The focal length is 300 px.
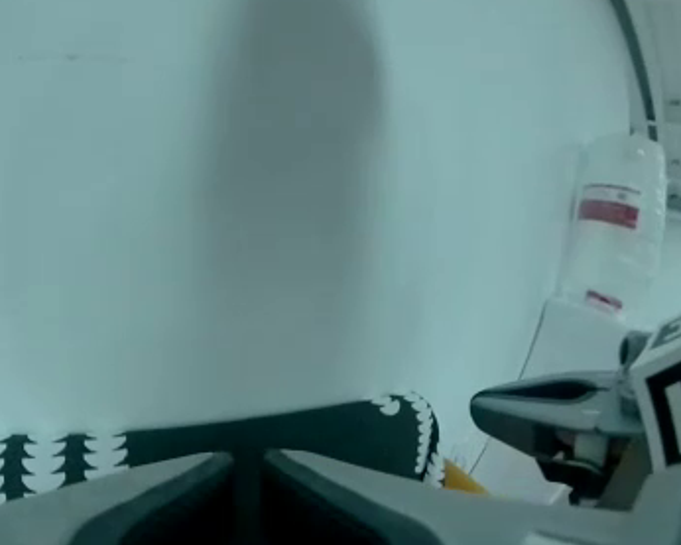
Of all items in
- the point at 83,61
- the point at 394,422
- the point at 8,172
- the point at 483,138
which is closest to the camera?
the point at 8,172

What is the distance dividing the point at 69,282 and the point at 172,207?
117 millimetres

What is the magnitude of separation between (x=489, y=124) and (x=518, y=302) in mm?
413

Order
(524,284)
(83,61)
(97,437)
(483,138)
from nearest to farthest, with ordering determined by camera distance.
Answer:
(83,61), (97,437), (483,138), (524,284)

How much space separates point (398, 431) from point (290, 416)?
0.18m

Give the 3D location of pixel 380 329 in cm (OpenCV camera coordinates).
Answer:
(5.9, 8.0, 43.0)

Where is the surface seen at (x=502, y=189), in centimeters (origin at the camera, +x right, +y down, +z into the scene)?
(30.7, -15.5, 56.0)

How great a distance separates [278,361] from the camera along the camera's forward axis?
1.110ft

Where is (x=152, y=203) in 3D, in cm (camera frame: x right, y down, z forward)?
(-16.1, -6.6, 22.7)

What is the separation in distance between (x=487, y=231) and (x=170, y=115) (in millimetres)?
525

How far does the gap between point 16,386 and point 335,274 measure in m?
0.37

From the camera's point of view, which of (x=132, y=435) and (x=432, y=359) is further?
(x=432, y=359)

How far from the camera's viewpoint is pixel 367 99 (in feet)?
1.13

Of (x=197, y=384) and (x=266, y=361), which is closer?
(x=197, y=384)

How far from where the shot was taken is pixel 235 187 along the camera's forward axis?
0.889 ft

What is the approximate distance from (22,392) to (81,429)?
7.6 cm

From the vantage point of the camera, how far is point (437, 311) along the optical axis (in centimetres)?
50.6

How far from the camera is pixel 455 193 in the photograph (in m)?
0.47

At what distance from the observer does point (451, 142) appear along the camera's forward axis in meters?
0.45

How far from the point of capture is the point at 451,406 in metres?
0.64

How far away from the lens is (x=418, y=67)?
0.38 meters

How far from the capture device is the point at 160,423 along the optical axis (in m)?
0.26

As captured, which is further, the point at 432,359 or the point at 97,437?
the point at 432,359
